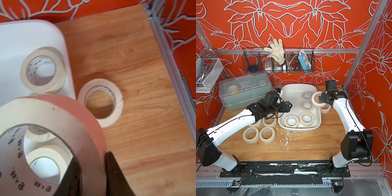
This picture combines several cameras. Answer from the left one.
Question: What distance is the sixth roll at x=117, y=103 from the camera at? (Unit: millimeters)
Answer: 278 mm

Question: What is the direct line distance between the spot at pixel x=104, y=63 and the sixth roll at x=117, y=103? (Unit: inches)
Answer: 5.1 in

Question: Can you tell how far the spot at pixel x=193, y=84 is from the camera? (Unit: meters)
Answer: 0.350 m

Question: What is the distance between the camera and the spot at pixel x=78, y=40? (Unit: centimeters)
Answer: 34.9 cm

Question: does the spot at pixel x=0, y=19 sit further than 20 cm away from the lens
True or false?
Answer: True

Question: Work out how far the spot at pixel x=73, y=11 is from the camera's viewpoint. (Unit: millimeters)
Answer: 373 mm

